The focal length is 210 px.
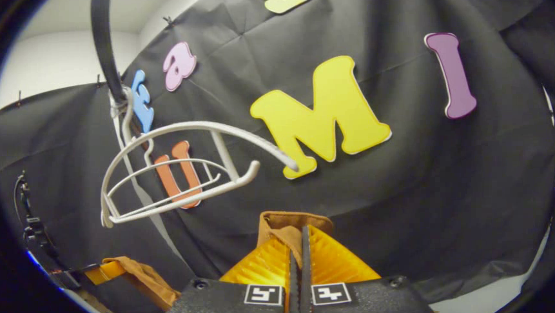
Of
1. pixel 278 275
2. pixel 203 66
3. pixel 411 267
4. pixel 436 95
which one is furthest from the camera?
pixel 203 66

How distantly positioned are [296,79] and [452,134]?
48.5 cm

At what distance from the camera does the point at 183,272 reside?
0.92 metres

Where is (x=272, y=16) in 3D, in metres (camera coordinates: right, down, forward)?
(-0.033, -0.549, 0.567)

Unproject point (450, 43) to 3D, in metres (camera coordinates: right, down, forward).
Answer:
(0.472, -0.352, 0.335)

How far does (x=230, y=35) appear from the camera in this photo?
0.64m

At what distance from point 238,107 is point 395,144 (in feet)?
1.64

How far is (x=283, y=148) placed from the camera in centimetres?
60.5

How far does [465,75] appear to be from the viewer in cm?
33.9

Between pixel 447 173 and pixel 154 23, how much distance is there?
83.37 inches

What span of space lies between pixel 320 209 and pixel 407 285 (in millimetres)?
553

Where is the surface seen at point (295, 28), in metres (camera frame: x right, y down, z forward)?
(0.047, -0.465, 0.544)

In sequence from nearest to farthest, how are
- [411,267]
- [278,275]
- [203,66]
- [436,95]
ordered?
[278,275], [436,95], [411,267], [203,66]

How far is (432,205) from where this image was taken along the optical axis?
46.1 cm

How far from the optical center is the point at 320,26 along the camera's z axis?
1.678 feet

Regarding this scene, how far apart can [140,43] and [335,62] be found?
1.75m

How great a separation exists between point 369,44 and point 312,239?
57.6 cm

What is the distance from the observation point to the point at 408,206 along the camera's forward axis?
0.49 metres

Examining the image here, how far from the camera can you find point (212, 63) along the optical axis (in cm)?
69.1

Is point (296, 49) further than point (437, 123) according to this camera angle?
Yes

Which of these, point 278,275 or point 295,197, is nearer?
point 278,275

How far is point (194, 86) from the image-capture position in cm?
73.8

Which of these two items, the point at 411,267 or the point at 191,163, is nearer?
the point at 411,267
